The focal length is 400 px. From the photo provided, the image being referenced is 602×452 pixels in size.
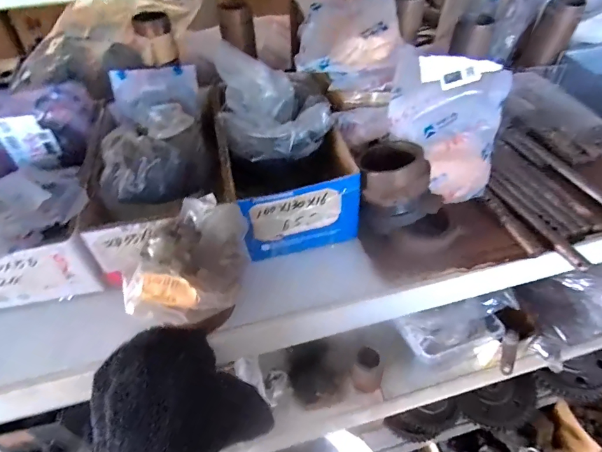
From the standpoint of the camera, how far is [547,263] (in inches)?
18.52

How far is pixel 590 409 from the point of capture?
1090mm

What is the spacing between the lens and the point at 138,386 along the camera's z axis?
0.35m

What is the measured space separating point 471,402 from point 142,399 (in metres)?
0.89

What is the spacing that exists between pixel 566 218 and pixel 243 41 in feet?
1.62

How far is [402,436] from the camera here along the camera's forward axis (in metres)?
0.98

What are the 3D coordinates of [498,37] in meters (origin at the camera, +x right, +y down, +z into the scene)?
(0.331, -0.316, 0.671)

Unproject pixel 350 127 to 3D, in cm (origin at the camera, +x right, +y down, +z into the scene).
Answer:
(6.1, -12.0, 48.6)

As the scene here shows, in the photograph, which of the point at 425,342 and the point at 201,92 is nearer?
the point at 201,92

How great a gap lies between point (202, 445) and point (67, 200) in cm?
27.8

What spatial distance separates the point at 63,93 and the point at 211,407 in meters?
0.42

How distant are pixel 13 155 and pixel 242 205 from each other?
0.33 m

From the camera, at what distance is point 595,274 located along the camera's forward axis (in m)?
0.71

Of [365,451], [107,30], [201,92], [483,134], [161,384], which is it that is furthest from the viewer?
[365,451]

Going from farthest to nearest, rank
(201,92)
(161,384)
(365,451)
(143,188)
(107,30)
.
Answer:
(365,451)
(107,30)
(201,92)
(143,188)
(161,384)

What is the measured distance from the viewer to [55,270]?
1.335ft

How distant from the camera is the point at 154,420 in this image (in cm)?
35.2

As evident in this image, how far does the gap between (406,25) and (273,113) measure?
298 mm

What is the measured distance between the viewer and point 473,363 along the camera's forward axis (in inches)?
29.49

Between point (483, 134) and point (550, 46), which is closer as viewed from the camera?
point (483, 134)

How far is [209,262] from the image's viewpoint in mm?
377

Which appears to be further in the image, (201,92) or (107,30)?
(107,30)

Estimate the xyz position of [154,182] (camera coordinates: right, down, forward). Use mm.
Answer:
(-155, -46, 425)
